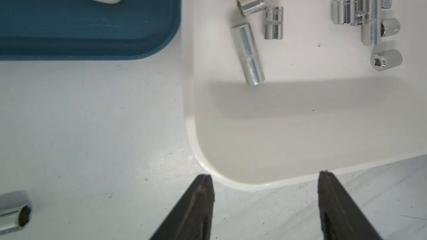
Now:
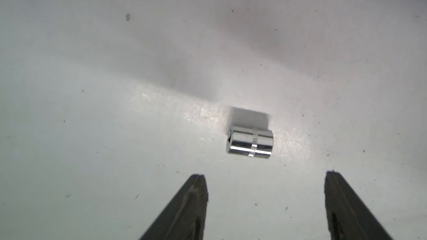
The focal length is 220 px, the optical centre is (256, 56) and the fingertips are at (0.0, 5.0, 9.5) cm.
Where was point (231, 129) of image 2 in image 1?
out of view
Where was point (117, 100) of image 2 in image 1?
out of view
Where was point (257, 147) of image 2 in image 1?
[0, 226]
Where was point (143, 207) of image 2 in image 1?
out of view
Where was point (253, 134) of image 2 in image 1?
out of view
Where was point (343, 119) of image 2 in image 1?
[103, 164]
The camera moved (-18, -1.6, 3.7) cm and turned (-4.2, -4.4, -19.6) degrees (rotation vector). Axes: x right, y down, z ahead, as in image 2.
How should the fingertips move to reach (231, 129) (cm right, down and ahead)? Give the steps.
Match in image 1: out of view, so can't triangulate
Depth ≈ 13.0 cm
Right of the camera ≈ -1.5 cm
Down from the camera ≈ 4.0 cm
From the fingertips = (right, down, depth) − fingertips = (-1.5, 4.0, 13.0) − (0.0, 5.0, 9.5) = (-1.5, -1.0, 3.5) cm
If I closed now, would that point be between the fingertips? no
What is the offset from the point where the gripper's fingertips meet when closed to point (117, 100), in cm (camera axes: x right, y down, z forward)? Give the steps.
Match in image 1: out of view, so can't triangulate
Depth ≈ 11.5 cm
Right of the camera = (x − centre x) × depth ÷ focal length = (117 − 256) × 11.5 ÷ 220 = -7.3 cm
Down from the camera = (y − centre y) × depth ÷ focal length = (100 − 56) × 11.5 ÷ 220 = 2.3 cm
From the fingertips = (right, down, depth) − fingertips = (-7.3, 2.3, 11.5) − (0.0, 5.0, 9.5) = (-7.3, -2.7, 2.0) cm
If I closed now, would that point be between the fingertips? no
